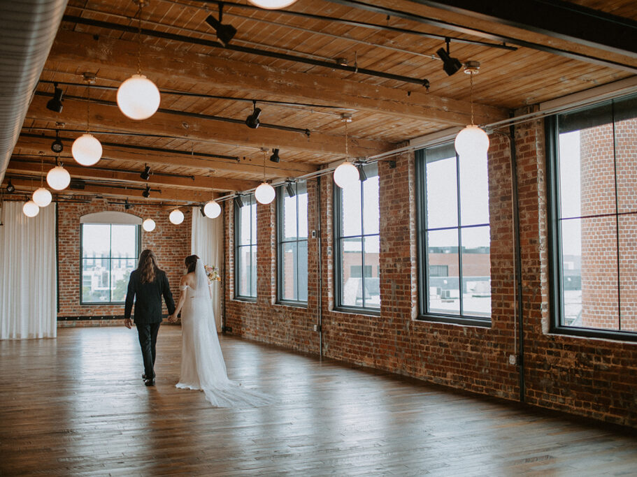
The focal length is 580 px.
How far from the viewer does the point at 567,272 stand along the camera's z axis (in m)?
6.33

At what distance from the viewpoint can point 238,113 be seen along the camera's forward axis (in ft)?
23.6

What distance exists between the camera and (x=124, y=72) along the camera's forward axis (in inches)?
209

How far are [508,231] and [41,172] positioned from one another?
763 centimetres

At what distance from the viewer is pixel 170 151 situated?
927cm

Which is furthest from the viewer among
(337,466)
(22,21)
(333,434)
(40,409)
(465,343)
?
(465,343)

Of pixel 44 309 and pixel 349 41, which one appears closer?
pixel 349 41

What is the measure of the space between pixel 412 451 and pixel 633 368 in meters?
2.41

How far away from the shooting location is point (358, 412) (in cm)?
600

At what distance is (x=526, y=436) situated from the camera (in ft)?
16.8

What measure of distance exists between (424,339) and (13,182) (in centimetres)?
883

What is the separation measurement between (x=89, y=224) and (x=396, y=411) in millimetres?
12114

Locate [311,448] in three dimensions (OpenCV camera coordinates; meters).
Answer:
(-0.06, 1.73, 4.77)

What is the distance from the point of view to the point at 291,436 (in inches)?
201

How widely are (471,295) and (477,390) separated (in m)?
1.18

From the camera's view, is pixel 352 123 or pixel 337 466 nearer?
pixel 337 466

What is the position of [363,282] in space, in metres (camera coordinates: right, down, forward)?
(0.74, 0.72, 9.46)

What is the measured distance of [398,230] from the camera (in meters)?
8.46

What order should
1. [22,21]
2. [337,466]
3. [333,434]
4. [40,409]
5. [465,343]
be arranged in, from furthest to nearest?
[465,343], [40,409], [333,434], [337,466], [22,21]

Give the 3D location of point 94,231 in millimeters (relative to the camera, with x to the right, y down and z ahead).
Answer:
(-6144, -191, 15715)

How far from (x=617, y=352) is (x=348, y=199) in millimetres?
5130

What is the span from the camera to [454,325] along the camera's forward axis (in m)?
7.40

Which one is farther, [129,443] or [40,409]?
[40,409]
